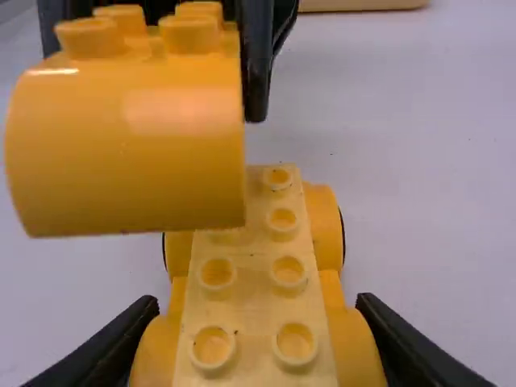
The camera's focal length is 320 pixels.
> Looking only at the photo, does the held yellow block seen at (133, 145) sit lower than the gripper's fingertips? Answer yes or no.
No
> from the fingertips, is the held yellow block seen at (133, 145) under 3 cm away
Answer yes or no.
No
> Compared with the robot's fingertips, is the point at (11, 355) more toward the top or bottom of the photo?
Bottom
